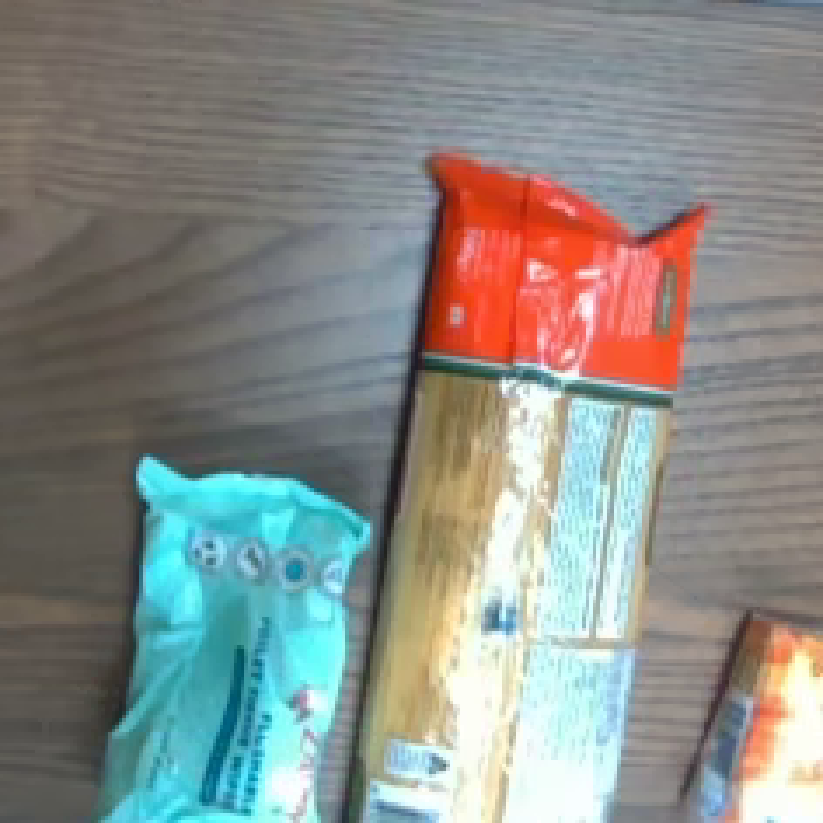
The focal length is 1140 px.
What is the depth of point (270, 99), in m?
0.376
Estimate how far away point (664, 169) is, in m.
0.396
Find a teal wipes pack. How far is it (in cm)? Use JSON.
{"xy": [252, 545], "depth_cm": 35.5}
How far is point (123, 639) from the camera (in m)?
0.368
